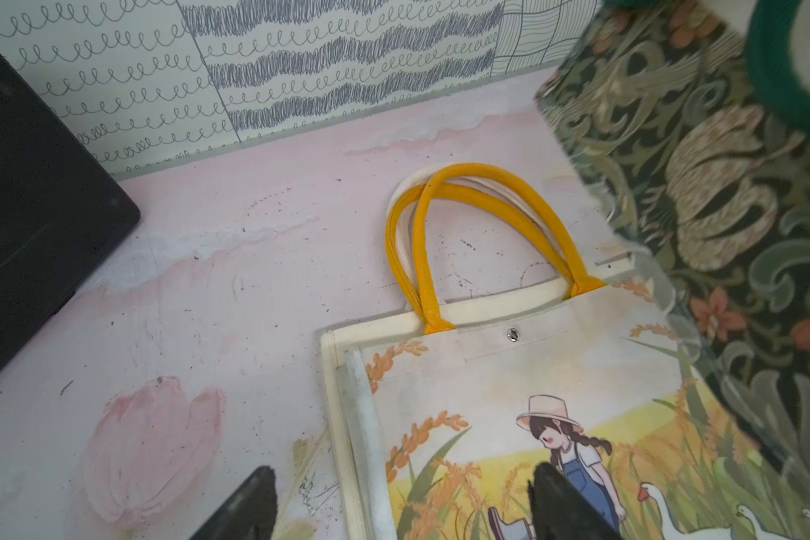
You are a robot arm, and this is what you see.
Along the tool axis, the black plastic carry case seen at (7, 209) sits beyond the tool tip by 0.213 m.
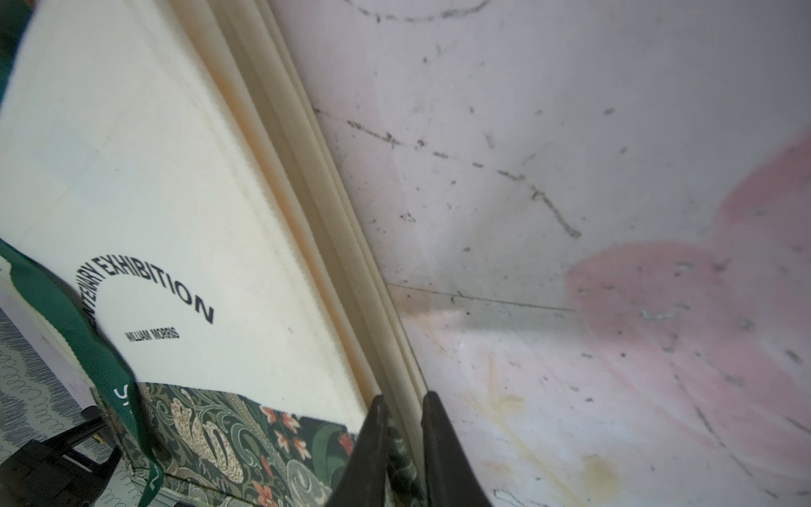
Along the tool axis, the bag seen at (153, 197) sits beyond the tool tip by 0.040 m.
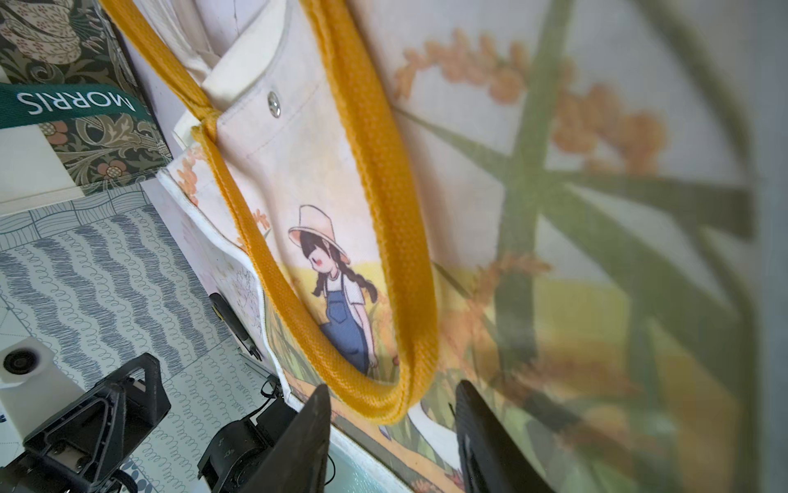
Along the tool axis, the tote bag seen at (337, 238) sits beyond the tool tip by 0.061 m.
